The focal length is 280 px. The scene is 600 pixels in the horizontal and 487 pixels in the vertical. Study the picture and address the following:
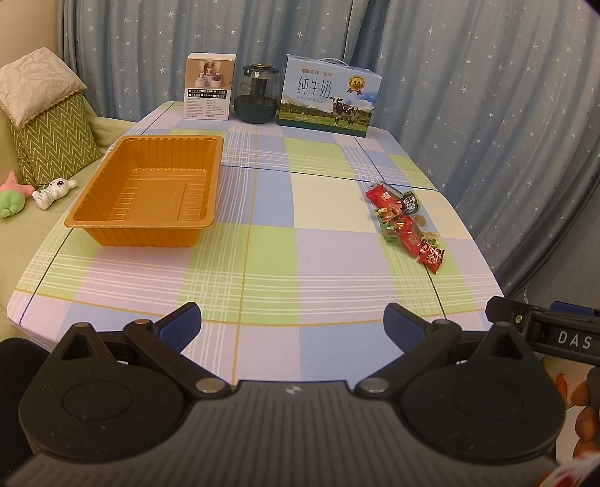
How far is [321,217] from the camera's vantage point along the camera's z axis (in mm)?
485

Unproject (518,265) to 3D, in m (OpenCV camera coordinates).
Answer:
(1.203, 0.151, 1.127)

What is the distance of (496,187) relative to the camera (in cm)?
100.4

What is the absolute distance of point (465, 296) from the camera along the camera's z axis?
0.399 meters

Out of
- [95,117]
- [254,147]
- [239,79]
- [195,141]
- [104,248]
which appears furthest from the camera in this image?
[95,117]

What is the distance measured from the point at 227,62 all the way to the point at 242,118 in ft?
0.565

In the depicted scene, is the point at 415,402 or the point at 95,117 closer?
the point at 415,402

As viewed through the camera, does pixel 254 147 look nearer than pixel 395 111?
Yes

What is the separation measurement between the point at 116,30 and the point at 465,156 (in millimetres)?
1676

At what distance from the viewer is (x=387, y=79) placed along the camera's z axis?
83.8 centimetres

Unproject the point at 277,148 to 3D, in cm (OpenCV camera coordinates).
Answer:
(-3.8, -21.1, 64.7)

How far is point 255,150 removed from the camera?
62.6cm

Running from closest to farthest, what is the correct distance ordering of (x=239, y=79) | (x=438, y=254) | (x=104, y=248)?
(x=104, y=248) → (x=438, y=254) → (x=239, y=79)

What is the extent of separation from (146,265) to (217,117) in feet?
1.789

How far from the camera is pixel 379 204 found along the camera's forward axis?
0.533 meters

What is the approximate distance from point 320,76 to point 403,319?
0.746 m

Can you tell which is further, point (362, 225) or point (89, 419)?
point (362, 225)

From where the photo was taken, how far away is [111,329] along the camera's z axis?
26.5 centimetres

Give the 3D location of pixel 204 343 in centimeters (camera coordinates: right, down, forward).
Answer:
(-9.8, 11.9, 28.6)

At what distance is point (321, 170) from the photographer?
1.996 feet

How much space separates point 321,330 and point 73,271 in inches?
13.83

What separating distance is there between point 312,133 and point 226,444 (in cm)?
79.9

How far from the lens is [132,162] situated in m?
0.485
